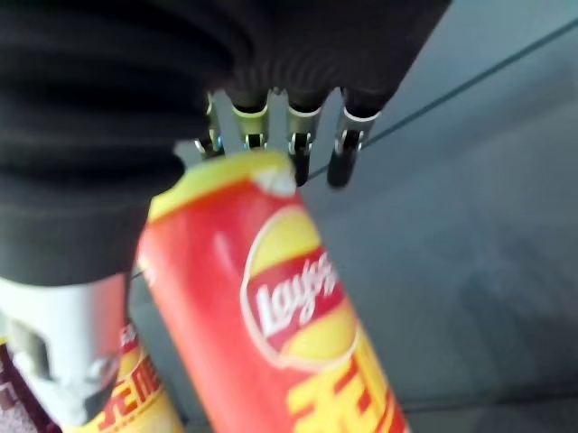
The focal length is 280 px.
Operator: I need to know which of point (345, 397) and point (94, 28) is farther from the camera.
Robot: point (345, 397)
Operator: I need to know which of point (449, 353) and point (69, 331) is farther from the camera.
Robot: point (449, 353)
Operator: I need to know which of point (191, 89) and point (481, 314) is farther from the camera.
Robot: point (481, 314)
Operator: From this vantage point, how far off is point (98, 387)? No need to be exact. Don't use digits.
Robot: six centimetres
